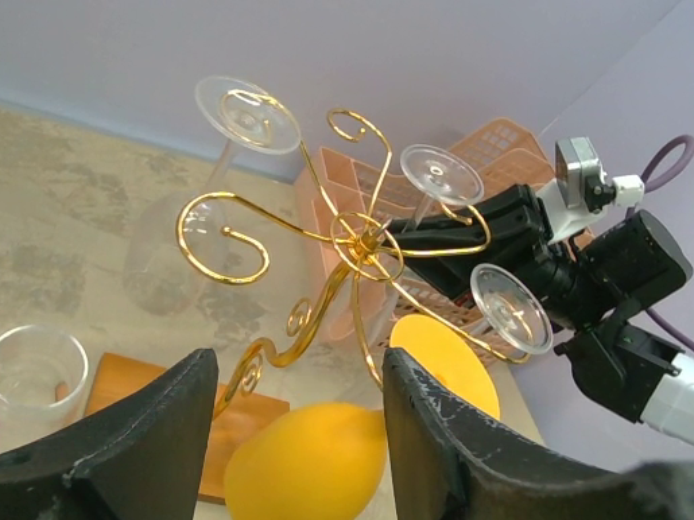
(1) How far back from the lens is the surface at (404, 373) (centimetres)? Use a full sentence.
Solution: The surface at (404, 373) lies at roughly 12 centimetres from the camera.
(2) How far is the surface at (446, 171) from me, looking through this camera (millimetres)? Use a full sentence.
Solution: The camera sees the surface at (446, 171) at a depth of 414 millimetres.
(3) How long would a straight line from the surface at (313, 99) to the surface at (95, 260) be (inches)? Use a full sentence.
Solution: The surface at (95, 260) lies at a distance from the surface at (313, 99) of about 16 inches.
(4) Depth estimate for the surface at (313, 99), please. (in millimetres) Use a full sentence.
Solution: In this image, the depth of the surface at (313, 99) is roughly 815 millimetres.
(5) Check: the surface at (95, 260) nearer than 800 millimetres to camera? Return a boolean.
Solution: True
